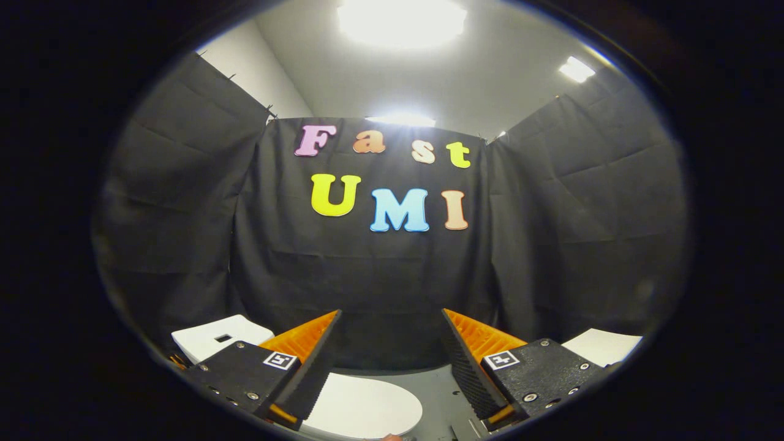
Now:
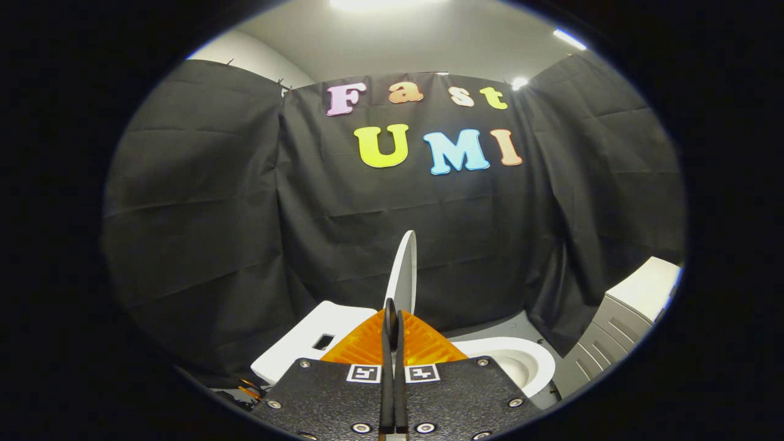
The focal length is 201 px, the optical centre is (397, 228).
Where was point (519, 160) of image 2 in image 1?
[465, 225]
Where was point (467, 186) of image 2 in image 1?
[402, 246]
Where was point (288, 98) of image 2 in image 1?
[268, 128]
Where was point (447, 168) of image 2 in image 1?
[386, 226]
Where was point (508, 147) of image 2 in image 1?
[456, 210]
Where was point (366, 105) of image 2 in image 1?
[330, 151]
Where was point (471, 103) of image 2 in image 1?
[432, 159]
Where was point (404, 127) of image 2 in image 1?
[357, 179]
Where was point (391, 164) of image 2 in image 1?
[336, 214]
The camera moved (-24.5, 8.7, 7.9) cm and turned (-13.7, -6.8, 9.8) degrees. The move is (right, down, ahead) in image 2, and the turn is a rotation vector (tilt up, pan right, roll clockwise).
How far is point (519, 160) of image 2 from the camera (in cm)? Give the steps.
In image 1: (465, 225)
Lens distortion: too large to triangulate
Depth by eye ≈ 106.7 cm
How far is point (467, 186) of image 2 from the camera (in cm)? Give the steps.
In image 1: (402, 246)
Lens distortion: too large to triangulate
Depth by eye ≈ 108.5 cm
